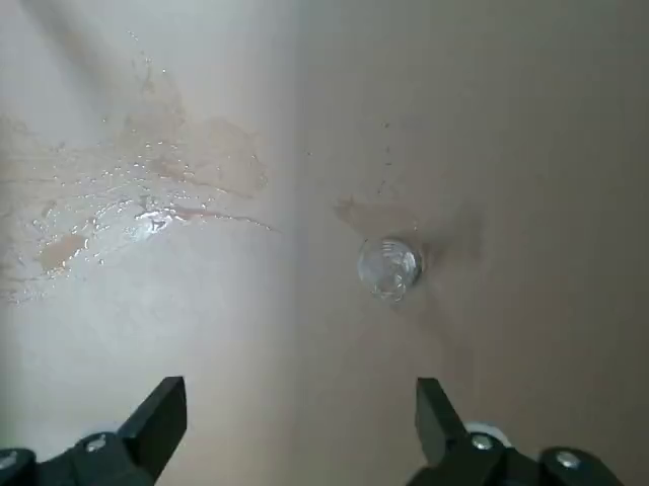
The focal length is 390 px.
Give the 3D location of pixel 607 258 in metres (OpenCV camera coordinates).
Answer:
(0.407, 0.020, 0.561)

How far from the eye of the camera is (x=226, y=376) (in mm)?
650

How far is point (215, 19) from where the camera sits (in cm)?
58.4

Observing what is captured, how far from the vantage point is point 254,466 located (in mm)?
664

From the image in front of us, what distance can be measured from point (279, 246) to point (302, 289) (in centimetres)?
7.6

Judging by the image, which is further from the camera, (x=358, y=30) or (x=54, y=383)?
(x=54, y=383)

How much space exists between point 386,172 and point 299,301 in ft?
0.785

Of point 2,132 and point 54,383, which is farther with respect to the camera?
point 54,383

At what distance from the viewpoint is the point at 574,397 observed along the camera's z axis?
1.937 feet

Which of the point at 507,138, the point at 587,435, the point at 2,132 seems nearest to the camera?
the point at 507,138

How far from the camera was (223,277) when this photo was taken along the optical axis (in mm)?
631

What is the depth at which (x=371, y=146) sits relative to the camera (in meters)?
0.579

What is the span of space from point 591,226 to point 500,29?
1.005ft

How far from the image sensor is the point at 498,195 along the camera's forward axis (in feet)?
1.863

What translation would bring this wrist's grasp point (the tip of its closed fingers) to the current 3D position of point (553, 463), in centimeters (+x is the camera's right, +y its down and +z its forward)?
(6.1, -0.4, -6.5)

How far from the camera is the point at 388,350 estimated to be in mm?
614

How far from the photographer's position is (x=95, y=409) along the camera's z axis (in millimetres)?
688

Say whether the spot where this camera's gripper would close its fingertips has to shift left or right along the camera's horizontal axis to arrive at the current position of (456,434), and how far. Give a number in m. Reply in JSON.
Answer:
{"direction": "right", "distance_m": 0.043}

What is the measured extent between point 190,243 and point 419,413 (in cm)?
54.9

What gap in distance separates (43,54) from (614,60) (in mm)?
848

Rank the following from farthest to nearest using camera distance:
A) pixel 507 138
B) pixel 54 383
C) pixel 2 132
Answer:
pixel 54 383 > pixel 2 132 > pixel 507 138

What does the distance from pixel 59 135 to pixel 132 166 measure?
13.6cm

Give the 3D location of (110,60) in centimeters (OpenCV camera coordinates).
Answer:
(-33.8, -29.0, 61.0)

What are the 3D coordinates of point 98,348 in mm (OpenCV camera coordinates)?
(-392, 180, 673)

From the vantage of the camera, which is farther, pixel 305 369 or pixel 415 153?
pixel 305 369

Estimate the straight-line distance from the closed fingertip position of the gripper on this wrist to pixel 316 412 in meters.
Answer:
0.532

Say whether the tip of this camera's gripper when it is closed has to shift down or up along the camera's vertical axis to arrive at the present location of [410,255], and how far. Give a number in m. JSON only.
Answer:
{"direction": "up", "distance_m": 0.038}
